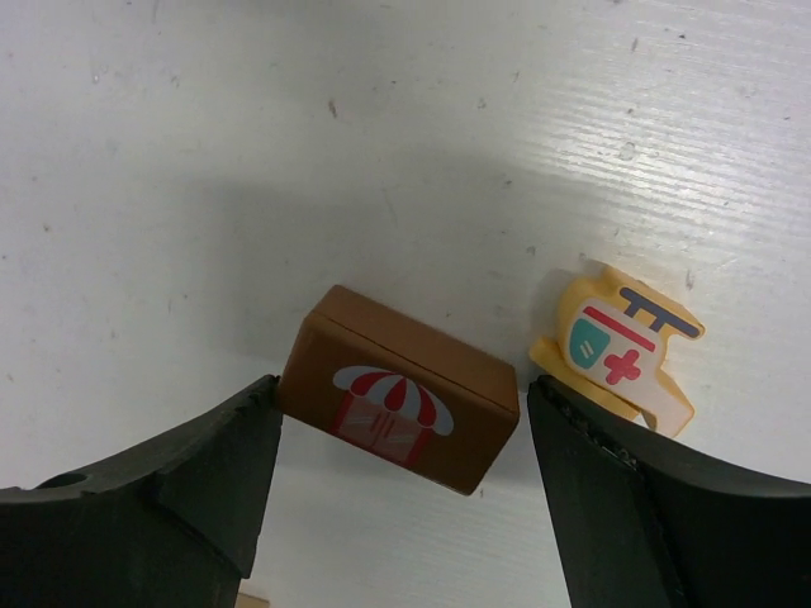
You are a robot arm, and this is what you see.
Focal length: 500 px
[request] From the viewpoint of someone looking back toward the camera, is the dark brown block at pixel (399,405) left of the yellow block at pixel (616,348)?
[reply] No.
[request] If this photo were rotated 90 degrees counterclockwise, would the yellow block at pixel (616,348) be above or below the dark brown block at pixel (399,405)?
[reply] Above.
